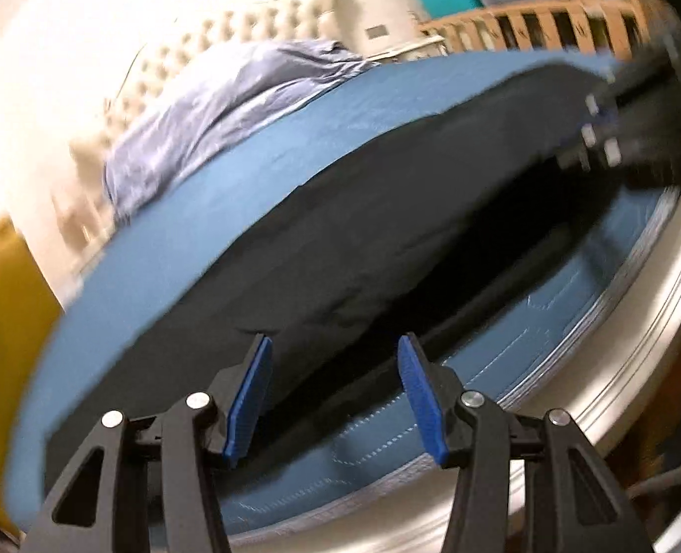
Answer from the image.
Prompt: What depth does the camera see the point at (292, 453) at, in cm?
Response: 15.8 centimeters.

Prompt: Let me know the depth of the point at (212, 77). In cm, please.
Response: 110.3 centimeters.

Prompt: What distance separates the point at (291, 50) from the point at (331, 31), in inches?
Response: 27.0 inches.

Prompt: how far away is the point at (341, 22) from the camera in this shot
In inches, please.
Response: 63.1 inches.

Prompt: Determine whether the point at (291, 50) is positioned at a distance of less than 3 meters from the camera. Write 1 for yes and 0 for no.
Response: 1

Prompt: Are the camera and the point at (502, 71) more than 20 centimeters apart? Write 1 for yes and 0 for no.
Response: 1

